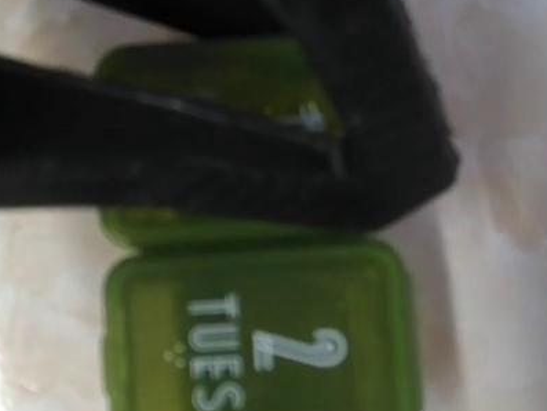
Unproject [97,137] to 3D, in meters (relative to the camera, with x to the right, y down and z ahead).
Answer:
(-0.018, -0.007, 0.070)

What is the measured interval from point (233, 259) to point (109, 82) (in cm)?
2.9

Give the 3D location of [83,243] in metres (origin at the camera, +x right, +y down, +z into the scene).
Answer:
(-0.032, 0.006, 0.117)

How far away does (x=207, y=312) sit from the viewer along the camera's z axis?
89mm

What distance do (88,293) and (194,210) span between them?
4.5 centimetres

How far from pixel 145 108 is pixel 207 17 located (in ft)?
0.11

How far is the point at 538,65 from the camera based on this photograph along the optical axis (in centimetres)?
12.2

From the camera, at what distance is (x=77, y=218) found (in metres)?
0.12

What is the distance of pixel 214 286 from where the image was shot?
9.0 cm

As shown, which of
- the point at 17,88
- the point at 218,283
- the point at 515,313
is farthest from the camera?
the point at 515,313

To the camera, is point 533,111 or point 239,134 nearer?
point 239,134

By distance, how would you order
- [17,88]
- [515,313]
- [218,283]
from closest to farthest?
[17,88] → [218,283] → [515,313]

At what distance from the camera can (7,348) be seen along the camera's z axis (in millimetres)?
113

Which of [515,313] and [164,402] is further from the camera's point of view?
[515,313]

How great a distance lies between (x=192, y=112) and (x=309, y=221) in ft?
0.07

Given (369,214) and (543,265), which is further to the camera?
(543,265)

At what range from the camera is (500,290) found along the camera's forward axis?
0.376 feet

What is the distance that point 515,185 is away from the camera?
118mm

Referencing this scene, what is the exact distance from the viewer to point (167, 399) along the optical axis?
0.09 metres

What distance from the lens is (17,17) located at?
12.5 cm

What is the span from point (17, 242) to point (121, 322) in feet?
0.12

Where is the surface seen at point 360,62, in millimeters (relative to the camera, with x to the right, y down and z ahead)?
(8, -13, 64)
